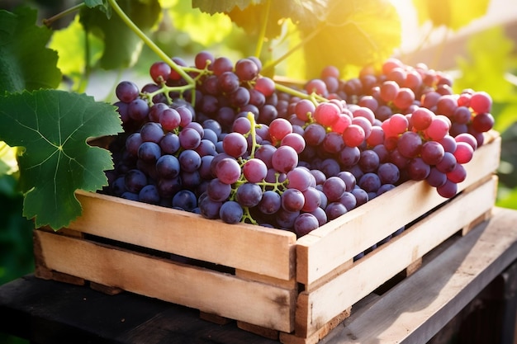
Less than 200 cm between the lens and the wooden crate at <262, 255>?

yes

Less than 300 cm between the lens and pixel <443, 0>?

yes

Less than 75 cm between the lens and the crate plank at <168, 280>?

no

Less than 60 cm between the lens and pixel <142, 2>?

no

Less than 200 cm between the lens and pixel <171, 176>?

yes

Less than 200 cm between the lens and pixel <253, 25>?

yes

